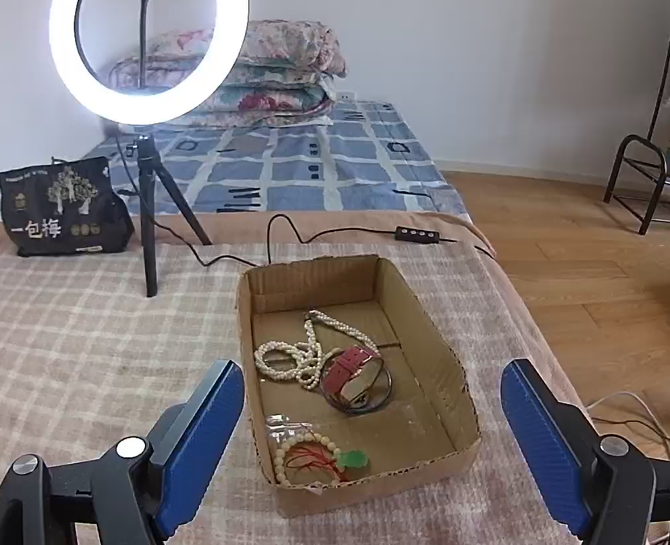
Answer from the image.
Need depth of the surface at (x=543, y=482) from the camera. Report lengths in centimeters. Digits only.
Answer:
7.7
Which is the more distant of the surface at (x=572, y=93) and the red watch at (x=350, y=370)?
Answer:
surface at (x=572, y=93)
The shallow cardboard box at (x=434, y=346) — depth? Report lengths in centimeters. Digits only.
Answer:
36.5
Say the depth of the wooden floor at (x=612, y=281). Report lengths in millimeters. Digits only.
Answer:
1091
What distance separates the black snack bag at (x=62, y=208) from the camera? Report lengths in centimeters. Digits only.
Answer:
51.8
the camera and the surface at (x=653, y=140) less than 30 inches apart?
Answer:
No.
